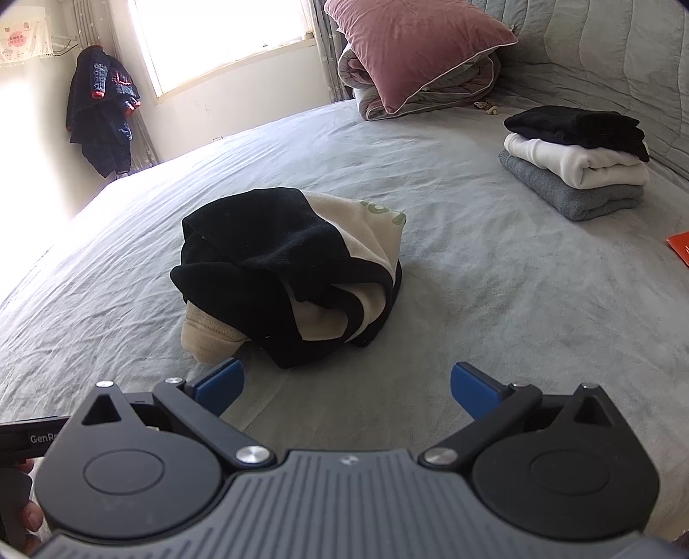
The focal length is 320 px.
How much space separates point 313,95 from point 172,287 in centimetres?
233.8

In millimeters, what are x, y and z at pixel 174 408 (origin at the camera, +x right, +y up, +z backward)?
(-45, -32, -70)

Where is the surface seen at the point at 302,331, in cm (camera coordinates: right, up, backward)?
(-3.6, -3.6, -25.5)

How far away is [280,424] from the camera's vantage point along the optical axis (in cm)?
21.2

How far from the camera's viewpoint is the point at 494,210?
369 mm

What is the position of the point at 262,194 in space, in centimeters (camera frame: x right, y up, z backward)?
(-8.1, 8.6, -28.7)

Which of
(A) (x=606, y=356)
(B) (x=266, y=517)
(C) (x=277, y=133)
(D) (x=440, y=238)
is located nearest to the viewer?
(B) (x=266, y=517)

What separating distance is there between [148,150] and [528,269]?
2.938 metres

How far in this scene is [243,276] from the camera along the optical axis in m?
0.240

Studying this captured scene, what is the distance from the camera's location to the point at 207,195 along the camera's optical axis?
2.257 ft

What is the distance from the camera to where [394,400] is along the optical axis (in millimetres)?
209

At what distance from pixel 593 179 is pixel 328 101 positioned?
2.378 meters

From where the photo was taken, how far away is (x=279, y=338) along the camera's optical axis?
250 millimetres

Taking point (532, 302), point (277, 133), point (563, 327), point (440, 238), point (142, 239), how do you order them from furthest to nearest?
1. point (277, 133)
2. point (142, 239)
3. point (440, 238)
4. point (532, 302)
5. point (563, 327)

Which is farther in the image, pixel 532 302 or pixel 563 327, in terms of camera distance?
pixel 532 302

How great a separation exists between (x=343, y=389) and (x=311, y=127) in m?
1.023

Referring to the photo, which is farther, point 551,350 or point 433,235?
point 433,235

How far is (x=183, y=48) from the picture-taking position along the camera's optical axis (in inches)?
73.24

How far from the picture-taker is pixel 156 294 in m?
0.398

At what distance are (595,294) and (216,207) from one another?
0.358 metres

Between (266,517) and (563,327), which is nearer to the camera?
(266,517)

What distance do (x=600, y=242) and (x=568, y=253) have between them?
55 mm

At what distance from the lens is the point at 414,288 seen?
0.956ft
